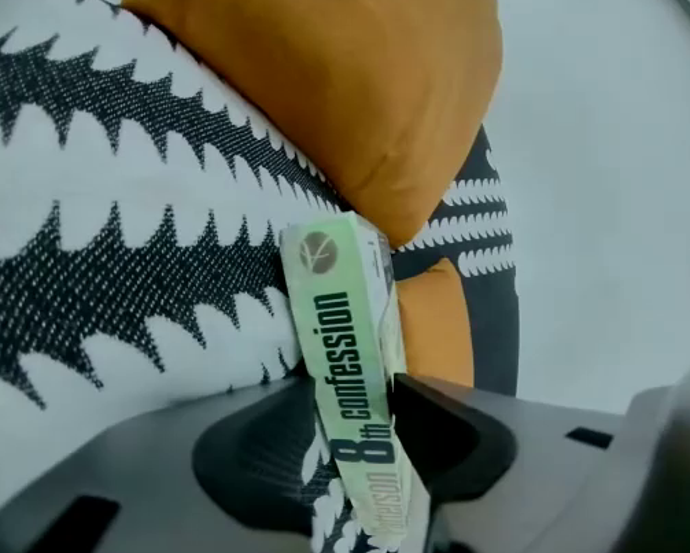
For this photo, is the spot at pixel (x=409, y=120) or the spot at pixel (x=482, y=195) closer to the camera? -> the spot at pixel (x=409, y=120)
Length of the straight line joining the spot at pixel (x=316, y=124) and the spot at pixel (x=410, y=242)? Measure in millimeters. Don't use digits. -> two hundred eighty-six millimetres
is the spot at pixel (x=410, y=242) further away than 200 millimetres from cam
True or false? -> true
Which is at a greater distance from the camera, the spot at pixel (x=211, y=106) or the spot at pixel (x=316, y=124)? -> the spot at pixel (x=316, y=124)
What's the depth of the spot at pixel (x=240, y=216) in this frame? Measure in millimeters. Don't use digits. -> eighty-four millimetres
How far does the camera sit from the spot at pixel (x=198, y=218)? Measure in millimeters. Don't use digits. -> sixty-five millimetres
